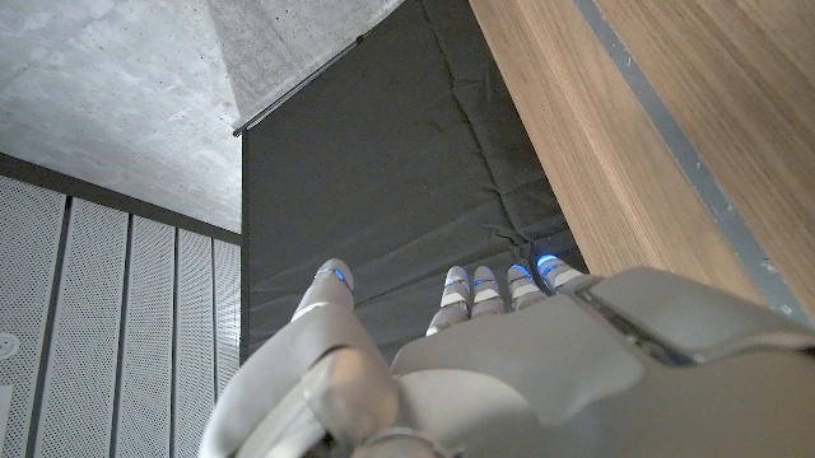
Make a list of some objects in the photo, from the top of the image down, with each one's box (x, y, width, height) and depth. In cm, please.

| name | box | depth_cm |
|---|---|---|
| wooden panel | [471, 0, 292, 303] | 27.4 |
| black fabric curtain | [243, 0, 342, 359] | 69.8 |

